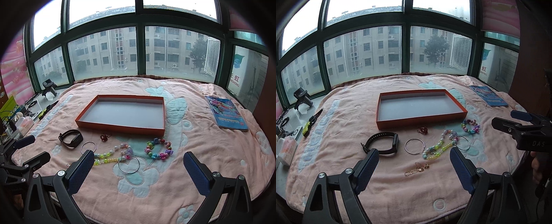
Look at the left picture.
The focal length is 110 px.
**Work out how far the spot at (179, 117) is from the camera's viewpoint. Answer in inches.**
around 14.2 inches

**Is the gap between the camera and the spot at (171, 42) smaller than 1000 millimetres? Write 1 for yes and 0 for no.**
1

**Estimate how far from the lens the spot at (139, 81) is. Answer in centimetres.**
around 63.5 centimetres

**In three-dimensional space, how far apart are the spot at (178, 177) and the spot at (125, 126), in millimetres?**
around 189 millimetres

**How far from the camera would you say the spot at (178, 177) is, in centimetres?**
around 19.6 centimetres

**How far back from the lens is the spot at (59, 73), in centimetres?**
around 72.0 centimetres

